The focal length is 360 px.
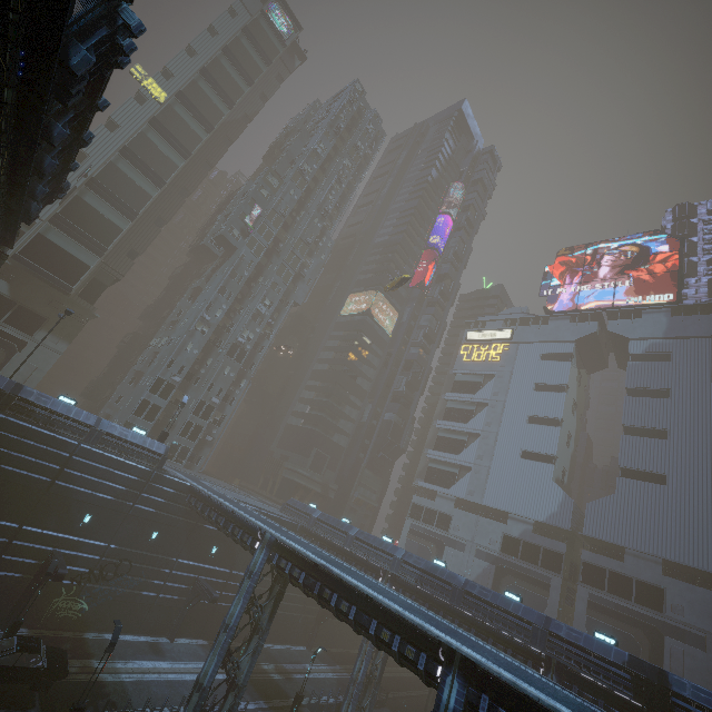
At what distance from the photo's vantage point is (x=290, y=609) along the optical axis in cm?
4031

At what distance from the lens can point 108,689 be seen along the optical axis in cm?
2244

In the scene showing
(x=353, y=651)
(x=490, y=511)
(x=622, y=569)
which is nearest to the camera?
(x=622, y=569)

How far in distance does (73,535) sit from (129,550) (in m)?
4.24

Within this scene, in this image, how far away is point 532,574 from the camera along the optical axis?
46.9 m

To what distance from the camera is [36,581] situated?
79.9 feet

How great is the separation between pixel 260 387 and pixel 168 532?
38549 millimetres

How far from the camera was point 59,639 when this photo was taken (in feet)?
82.0

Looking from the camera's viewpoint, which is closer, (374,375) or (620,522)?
(620,522)

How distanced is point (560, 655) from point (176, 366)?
45.7m

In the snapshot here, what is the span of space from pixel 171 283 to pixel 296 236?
74.8 ft

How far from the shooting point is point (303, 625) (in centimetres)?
4181

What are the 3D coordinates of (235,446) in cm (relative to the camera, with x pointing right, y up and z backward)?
(-2272, -1706, -6700)

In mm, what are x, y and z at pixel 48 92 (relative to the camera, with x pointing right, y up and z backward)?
(-7743, 6623, -8961)

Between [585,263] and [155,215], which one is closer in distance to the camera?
[155,215]

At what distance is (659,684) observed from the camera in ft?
65.5

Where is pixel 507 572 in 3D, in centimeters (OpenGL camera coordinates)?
(2071, -2952, -4856)

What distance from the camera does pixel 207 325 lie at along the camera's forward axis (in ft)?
157

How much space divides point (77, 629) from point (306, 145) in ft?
231

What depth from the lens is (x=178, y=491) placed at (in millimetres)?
31891

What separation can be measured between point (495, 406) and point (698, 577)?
31178 millimetres

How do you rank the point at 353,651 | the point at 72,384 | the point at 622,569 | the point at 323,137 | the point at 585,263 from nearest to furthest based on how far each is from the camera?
the point at 622,569 < the point at 353,651 < the point at 323,137 < the point at 585,263 < the point at 72,384

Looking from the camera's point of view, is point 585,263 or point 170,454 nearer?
point 170,454
